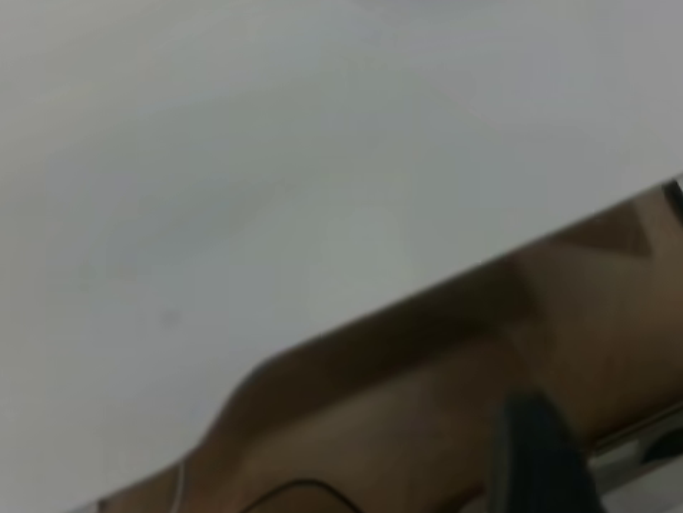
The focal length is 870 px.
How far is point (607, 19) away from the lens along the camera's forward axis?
433 mm

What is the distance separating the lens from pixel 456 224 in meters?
0.414

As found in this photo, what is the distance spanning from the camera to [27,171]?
41.3cm

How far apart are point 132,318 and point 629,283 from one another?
1.055 meters

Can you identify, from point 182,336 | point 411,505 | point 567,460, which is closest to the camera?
point 567,460

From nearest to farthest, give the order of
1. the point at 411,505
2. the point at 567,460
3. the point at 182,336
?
1. the point at 567,460
2. the point at 182,336
3. the point at 411,505

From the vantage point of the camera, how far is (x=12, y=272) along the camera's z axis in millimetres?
402

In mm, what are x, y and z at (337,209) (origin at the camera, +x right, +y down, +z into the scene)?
(-2, -22, 413)

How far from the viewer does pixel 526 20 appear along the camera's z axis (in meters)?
0.433

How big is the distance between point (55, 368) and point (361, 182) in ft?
0.536

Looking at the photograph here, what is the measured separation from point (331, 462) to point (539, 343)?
34.8cm

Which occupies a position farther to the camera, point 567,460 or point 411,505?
point 411,505

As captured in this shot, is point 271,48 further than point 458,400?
No

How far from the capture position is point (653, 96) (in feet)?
1.397

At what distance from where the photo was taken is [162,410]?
1.274 feet

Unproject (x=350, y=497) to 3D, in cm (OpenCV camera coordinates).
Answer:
(1.2, 33.9, 123.6)

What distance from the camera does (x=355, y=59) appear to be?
0.427 meters

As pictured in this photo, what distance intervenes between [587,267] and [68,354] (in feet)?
3.433

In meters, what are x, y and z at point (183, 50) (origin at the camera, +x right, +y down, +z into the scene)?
(-0.077, -0.101, 0.428)

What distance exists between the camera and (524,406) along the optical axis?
0.122 meters

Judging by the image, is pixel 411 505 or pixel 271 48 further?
pixel 411 505

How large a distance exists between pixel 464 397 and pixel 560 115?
2.924 ft

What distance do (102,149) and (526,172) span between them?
7.93 inches
